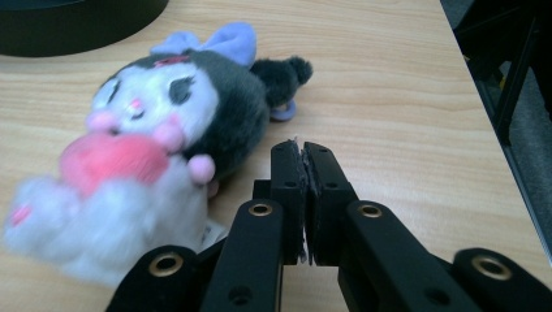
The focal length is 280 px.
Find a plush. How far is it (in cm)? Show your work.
Position in the image: (185, 107)
Endpoints: (70, 273), (255, 46)
Size in pixels = √((255 − 70)² + (273 − 46)²) = 293 px
Physical size ≈ 11.2 cm
Distance = focal length × physical size / size in pixels = 280 × 11.2 / 293 = 10.7 cm
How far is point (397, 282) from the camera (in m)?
0.050
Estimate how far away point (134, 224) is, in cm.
7.1
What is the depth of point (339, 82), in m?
0.182
